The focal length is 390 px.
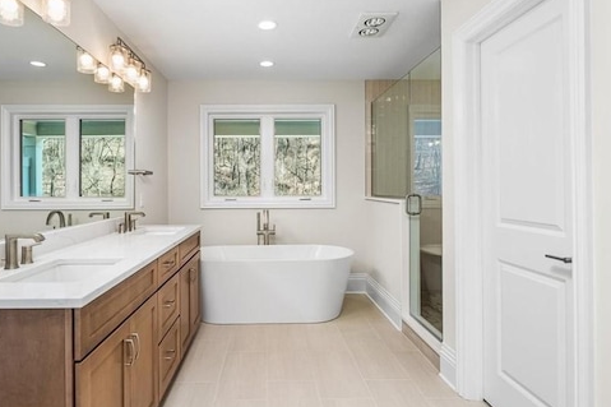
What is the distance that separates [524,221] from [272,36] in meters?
2.21

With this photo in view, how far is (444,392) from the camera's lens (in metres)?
2.50

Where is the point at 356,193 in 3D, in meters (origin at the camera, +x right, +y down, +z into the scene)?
(0.57, -0.13, 4.61)

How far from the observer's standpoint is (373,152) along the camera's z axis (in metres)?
4.53

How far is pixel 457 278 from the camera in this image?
7.96 ft

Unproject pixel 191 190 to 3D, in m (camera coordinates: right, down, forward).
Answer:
(-1.30, -0.15, 4.37)

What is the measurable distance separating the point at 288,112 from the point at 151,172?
1.78m

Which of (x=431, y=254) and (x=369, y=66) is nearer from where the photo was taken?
(x=431, y=254)

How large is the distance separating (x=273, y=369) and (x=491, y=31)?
7.94 feet

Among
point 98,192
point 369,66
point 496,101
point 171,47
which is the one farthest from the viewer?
point 369,66

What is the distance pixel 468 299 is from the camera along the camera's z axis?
2378 mm

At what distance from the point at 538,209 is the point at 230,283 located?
8.02 ft

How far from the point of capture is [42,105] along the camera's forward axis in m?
2.04

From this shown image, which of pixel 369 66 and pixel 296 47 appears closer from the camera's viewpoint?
pixel 296 47

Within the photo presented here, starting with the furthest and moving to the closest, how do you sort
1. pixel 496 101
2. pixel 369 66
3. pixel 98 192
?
pixel 369 66 > pixel 98 192 > pixel 496 101

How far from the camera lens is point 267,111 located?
443 centimetres

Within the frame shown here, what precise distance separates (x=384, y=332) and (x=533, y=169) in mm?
2002

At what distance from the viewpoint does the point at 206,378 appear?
254 cm

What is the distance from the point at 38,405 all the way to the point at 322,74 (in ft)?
12.5

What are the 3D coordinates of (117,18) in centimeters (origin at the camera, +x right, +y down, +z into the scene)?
(-134, -132, 262)

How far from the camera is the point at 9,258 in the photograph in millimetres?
1614

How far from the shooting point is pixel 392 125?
391 cm
